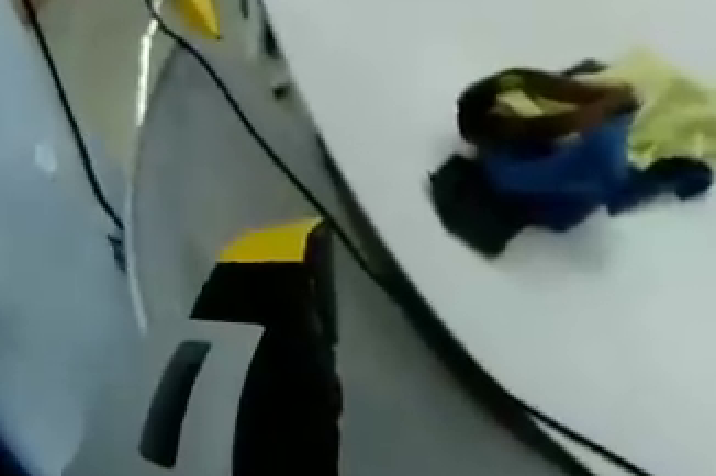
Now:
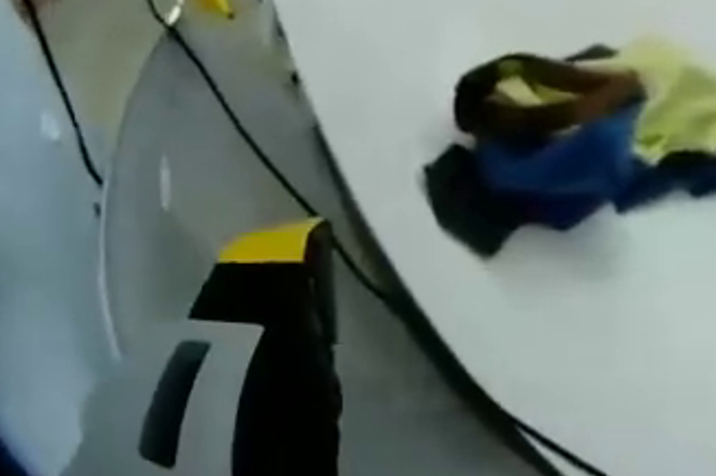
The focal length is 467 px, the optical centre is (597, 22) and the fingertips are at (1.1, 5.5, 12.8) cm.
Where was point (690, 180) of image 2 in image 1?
[676, 184]
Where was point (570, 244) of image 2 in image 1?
[568, 244]
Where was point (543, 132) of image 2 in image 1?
[545, 140]
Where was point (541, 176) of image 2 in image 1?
[546, 179]
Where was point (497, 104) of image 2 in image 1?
[500, 115]
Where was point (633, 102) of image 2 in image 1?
[626, 111]
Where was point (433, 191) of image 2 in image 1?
[438, 197]
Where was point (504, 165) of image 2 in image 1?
[509, 169]
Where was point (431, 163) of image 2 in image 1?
[435, 171]
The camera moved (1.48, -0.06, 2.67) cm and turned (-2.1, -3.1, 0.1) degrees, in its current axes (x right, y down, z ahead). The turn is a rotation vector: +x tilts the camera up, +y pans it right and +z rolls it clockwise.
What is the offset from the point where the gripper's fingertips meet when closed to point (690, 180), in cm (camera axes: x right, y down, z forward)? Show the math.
Same point in image 1: (676, 184)
Lens distortion: small
Corrected for the turn = (676, 184) rotated by (2.1, 3.1, -0.1) degrees = (701, 167)
Shift in y = 167 - 180 = -13 px
Pixels from centre = 167 - 22 = 145 px
Depth = (focal length · move down - pixels from centre · move ahead) / shift = (467 · (-0.06) - 145 · 2.67) / (-13) = (-28.02 - 387.15) / (-13) = -415.17 / (-13) = 31.9 cm
Right of the camera ≈ 6.7 cm
Down from the camera ≈ 11.4 cm
From the fingertips = (right, down, depth) - fingertips = (6.7, 11.4, 31.9) - (1.1, 5.5, 12.8) = (5.6, 5.9, 19.1) cm
Between the fingers? no
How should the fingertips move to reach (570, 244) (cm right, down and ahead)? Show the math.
Same point in image 1: (568, 244)
Lens distortion: large, but it has little effect on this depth
Corrected for the turn = (568, 244) rotated by (2.1, 3.1, -0.1) degrees = (594, 223)
Shift in x = 594 - 570 = 24 px
Pixels from centre = 594 - 597 = -3 px
Depth = (focal length · move right - pixels from centre · move ahead) / shift = (467 · 1.48 - (-3) · 2.67) / 24 = (691.16 - (-8.01)) / 24 = 699.17 / 24 = 29.1 cm
Right of the camera ≈ -1.9 cm
Down from the camera ≈ 15.0 cm
From the fingertips = (right, down, depth) - fingertips = (-1.9, 15.0, 29.1) - (1.1, 5.5, 12.8) = (-3.0, 9.5, 16.3) cm
Between the fingers? no
